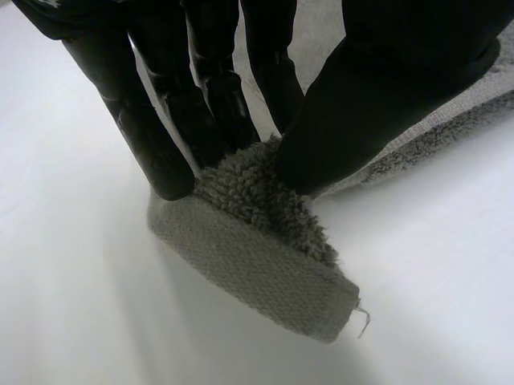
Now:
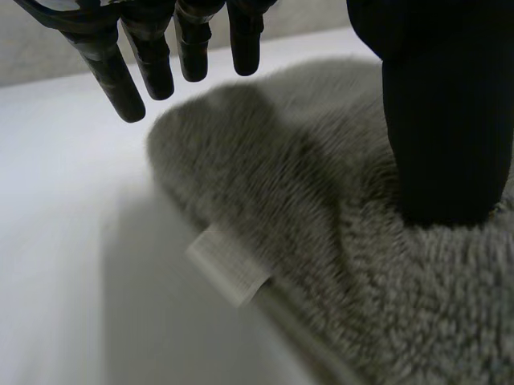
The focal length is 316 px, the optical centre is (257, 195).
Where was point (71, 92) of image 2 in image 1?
out of view
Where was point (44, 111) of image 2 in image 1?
out of view
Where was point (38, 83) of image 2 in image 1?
out of view
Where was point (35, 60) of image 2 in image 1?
out of view
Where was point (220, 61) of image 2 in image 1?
out of view
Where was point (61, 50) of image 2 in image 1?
out of view
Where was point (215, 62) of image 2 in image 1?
out of view
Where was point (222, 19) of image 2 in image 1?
out of view
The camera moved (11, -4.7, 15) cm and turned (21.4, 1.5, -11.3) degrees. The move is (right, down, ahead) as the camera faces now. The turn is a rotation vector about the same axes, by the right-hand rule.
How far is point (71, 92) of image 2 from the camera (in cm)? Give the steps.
Same point in image 1: out of view, so can't triangulate
Depth ≈ 51.1 cm
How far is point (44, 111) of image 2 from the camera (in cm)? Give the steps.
Same point in image 1: out of view, so can't triangulate
Depth ≈ 46.4 cm
